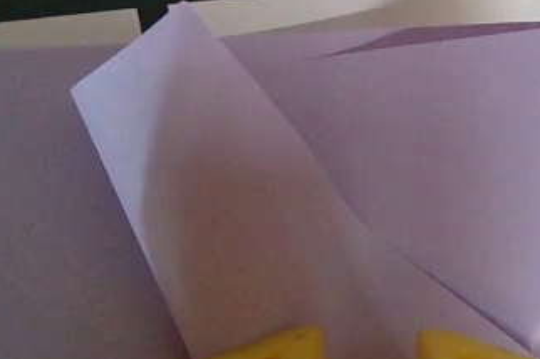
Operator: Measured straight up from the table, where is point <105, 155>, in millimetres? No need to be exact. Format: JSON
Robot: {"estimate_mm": 0}
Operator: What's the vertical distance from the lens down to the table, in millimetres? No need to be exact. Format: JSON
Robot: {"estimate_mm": 83}
